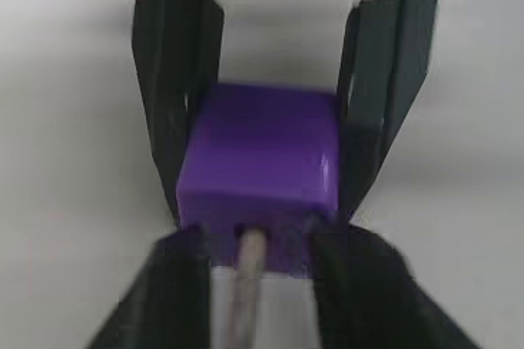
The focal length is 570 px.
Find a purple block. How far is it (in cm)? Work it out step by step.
Pixel: (259, 166)
Edge pixels: (180, 171), (337, 186)
Apparent span = √((337 − 180)² + (186 − 171)²) = 158 px
Actual span ≈ 3.0 cm
Depth = focal length × actual span ÷ apparent span = 570 × 3.0 ÷ 158 = 10.8 cm
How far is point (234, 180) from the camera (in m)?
0.106
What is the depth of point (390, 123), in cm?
10.6
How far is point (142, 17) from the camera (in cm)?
11.3
